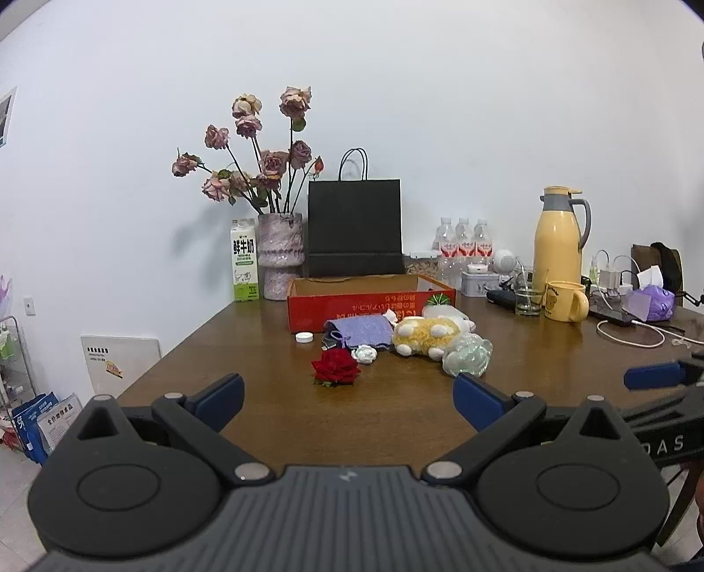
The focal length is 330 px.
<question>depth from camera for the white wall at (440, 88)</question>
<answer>The distance between the lens and the white wall at (440, 88) is 88.9 centimeters.</answer>
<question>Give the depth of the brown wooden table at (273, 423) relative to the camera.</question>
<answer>In camera coordinates, the brown wooden table at (273, 423) has a depth of 32.1 centimeters.</answer>
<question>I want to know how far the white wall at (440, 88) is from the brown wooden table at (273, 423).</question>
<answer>Measured in 3D, the distance from the white wall at (440, 88) to the brown wooden table at (273, 423) is 105.6 centimeters.</answer>
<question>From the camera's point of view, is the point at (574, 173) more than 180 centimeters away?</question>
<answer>No</answer>
